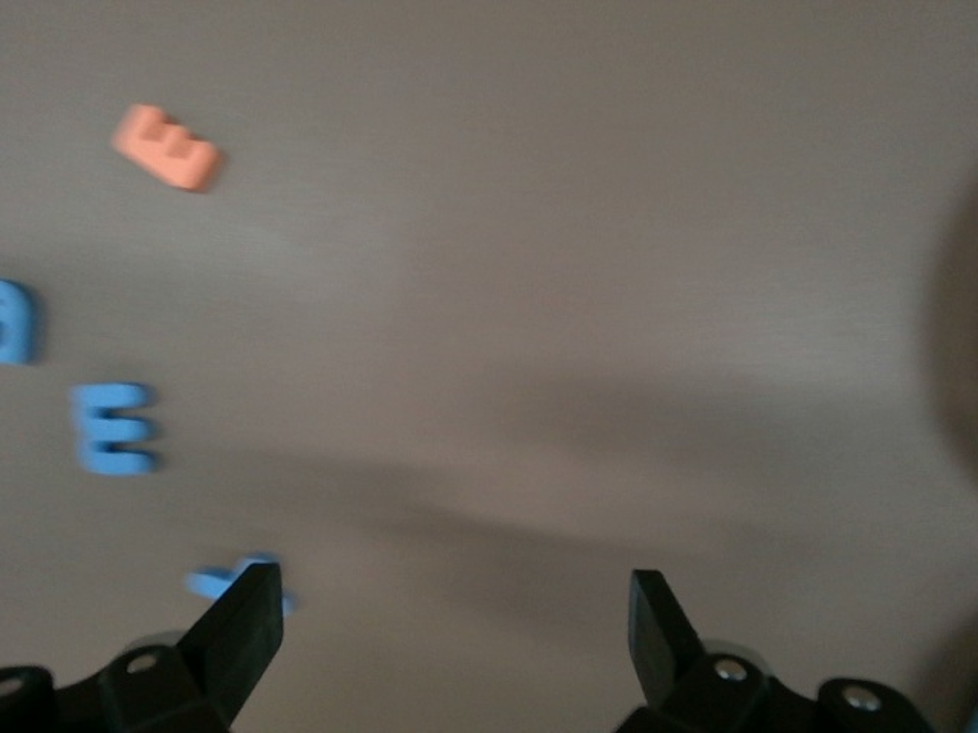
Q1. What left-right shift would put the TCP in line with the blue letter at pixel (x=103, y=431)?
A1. left: 14.6 cm

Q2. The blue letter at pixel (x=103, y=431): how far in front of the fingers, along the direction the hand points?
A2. 7.3 cm

